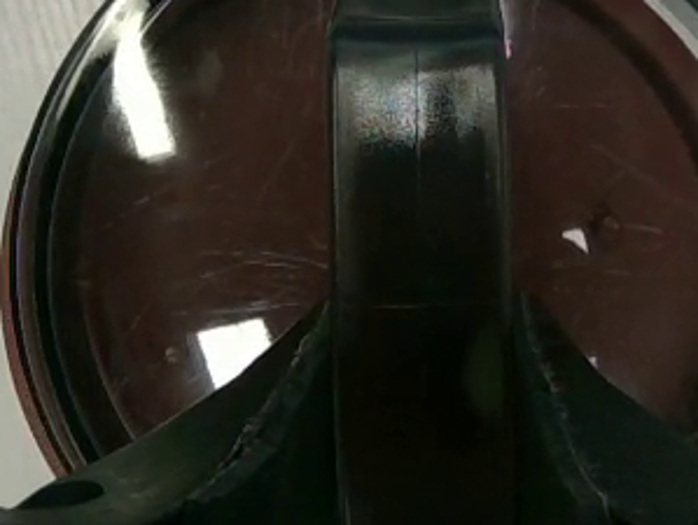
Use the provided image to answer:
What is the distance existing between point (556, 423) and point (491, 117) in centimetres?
4.8

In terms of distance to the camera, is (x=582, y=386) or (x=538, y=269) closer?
(x=582, y=386)

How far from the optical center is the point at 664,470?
77 millimetres

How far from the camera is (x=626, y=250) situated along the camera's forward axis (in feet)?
0.524

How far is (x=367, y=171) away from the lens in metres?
0.123

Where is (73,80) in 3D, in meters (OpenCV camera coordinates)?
(-0.046, -0.031, 0.159)

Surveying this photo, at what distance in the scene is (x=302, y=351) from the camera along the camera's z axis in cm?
11.7

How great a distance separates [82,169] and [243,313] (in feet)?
0.121

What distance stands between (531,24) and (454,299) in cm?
5.8

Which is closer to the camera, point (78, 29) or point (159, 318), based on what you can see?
point (159, 318)

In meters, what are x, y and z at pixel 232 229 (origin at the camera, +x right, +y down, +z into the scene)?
(-0.020, -0.006, 0.164)

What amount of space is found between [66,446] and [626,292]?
10.2cm

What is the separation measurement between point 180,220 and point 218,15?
0.118 feet

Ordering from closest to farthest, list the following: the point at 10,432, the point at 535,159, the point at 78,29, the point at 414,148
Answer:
the point at 414,148
the point at 535,159
the point at 78,29
the point at 10,432

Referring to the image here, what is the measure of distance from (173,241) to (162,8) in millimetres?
40

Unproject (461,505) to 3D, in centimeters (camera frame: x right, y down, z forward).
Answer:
(1.5, 3.2, 12.6)

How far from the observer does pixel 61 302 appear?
16.7 cm

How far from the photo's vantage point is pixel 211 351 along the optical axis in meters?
0.168

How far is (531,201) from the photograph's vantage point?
16.0 centimetres

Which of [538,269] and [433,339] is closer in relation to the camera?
[433,339]

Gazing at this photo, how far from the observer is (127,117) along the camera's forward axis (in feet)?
0.530

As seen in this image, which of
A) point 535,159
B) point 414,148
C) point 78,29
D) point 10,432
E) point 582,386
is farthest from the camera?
point 10,432

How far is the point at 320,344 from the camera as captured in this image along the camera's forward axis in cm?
12.1
